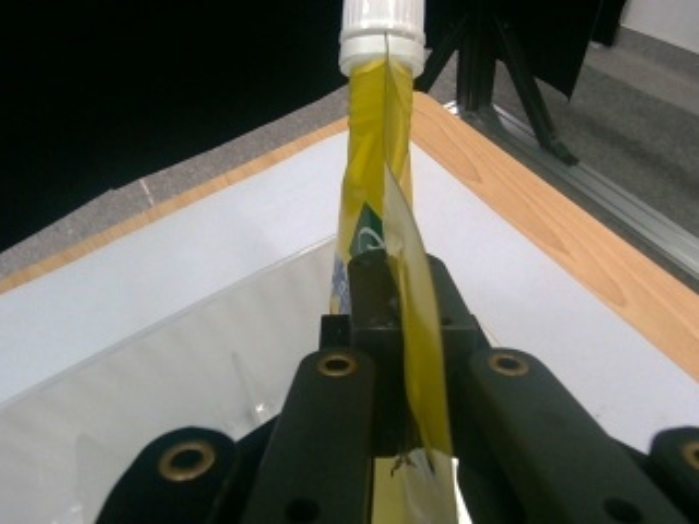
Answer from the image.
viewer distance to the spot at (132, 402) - 222 mm
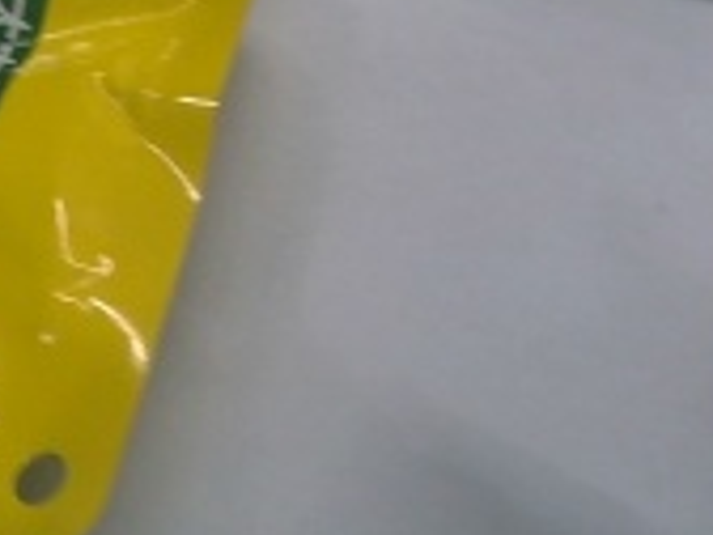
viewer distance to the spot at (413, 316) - 150 mm
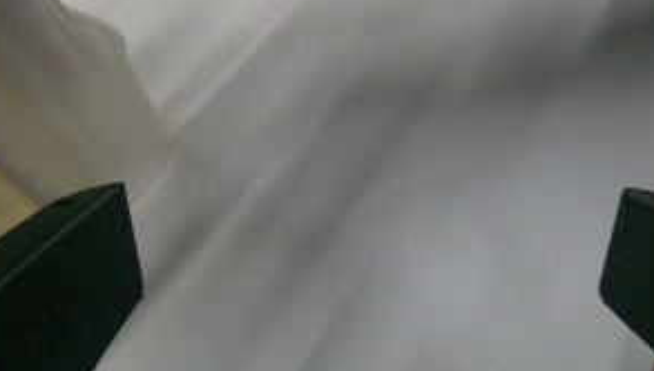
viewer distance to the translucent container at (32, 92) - 137 mm
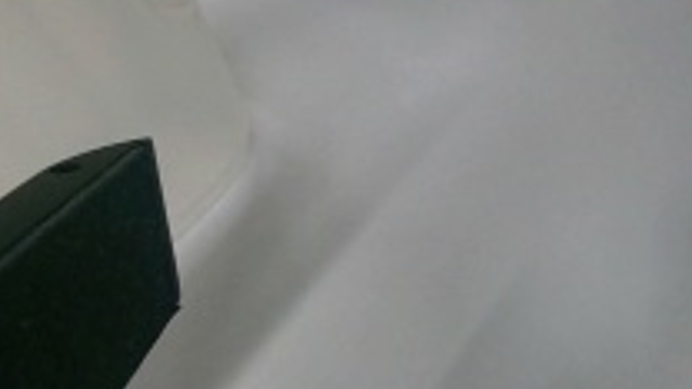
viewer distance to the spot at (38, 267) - 71 mm
